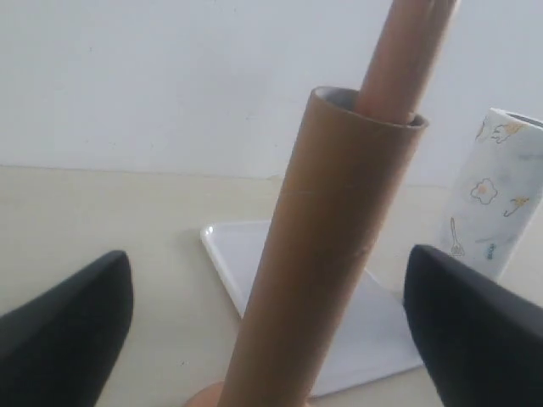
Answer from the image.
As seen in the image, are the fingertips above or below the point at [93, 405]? above
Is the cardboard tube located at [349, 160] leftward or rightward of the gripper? right
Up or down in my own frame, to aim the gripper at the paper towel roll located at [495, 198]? down
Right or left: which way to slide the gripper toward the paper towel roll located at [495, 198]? right
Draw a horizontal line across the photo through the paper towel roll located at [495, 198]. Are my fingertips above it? no
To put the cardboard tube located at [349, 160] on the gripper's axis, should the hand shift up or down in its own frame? up
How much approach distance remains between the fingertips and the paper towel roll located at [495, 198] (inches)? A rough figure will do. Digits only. 11
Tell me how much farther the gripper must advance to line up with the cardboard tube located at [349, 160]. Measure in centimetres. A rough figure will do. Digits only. 5
